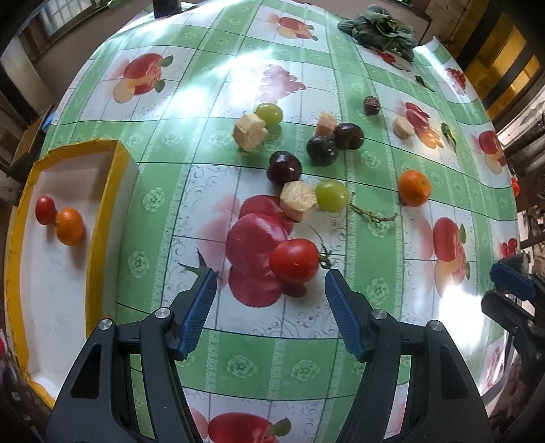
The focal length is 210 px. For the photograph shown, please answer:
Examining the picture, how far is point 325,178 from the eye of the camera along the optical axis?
0.592 feet

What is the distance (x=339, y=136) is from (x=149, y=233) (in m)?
0.191

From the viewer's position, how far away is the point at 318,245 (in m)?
0.164

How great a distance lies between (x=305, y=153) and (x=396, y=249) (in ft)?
0.405

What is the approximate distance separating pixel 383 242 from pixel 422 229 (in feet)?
0.181

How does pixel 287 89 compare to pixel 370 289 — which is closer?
pixel 370 289

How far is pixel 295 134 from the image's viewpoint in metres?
0.192

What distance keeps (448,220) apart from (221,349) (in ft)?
0.876

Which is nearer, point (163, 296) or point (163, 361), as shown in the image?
point (163, 361)

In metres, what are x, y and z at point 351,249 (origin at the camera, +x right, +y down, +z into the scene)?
(0.068, 0.023, 0.164)

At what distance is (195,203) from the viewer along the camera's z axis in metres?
0.168

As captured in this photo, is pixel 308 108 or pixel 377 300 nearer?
pixel 377 300

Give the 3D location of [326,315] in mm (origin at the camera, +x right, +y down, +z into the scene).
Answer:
(44, 72, 148)

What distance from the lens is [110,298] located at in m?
0.127

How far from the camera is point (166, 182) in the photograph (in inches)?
6.79

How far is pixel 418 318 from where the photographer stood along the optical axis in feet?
0.484

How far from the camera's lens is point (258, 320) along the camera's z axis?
144 millimetres
